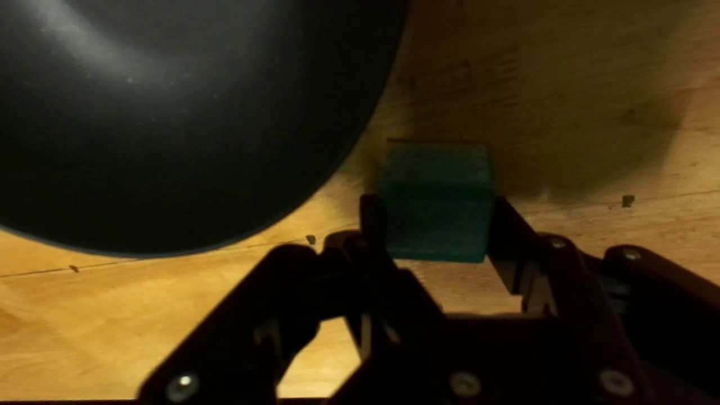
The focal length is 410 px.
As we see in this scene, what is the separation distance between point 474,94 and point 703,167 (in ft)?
0.292

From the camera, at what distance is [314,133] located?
0.113 m

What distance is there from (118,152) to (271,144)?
0.200 feet

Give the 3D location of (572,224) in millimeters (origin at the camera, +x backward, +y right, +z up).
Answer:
(-175, 89, -8)

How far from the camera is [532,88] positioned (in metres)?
0.143

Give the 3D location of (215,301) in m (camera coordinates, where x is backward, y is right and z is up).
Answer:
(-0.242, -0.086, -0.057)

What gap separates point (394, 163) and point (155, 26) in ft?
0.320

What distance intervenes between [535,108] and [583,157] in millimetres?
28

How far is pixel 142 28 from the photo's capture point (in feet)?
0.482

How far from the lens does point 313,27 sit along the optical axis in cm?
12.8

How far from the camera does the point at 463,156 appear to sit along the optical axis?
0.153 metres

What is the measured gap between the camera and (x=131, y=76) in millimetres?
153

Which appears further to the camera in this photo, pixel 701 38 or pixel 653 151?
pixel 653 151

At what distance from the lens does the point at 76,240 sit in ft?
0.404

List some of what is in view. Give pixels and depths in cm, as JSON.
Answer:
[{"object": "black bowl", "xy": [185, 135], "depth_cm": 15.3}, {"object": "green block", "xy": [438, 202], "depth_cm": 14.1}]

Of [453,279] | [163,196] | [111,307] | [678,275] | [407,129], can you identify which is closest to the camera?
[678,275]

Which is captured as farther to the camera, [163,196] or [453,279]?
[453,279]

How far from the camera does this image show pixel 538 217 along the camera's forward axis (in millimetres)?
175
